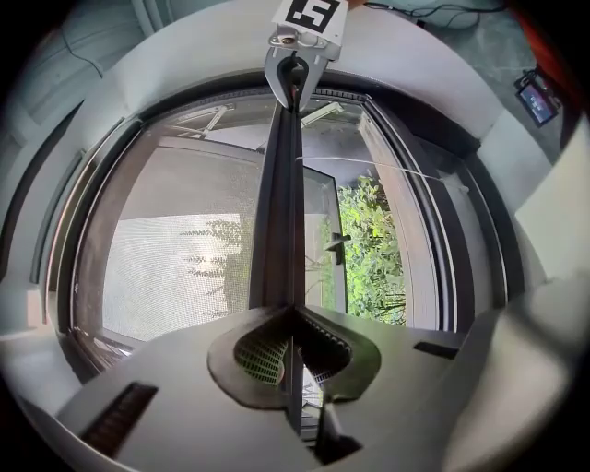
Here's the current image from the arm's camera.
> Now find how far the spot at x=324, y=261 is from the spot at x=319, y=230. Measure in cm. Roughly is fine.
Between the spot at x=319, y=230 and the spot at x=324, y=261, the distance is 11 centimeters.
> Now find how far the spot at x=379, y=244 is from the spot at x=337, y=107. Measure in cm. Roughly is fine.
Between the spot at x=337, y=107 and the spot at x=379, y=244, the distance is 49 centimeters.
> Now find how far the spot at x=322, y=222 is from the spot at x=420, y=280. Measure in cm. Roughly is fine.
Between the spot at x=420, y=280 and the spot at x=322, y=222, the distance is 38 centimeters.
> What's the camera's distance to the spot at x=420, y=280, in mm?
From where the picture was taken, the spot at x=420, y=280 is about 196 millimeters away.
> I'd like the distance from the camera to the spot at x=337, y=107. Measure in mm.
The camera sees the spot at x=337, y=107 at a depth of 325 millimeters.
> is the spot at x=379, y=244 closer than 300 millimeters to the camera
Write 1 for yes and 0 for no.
0
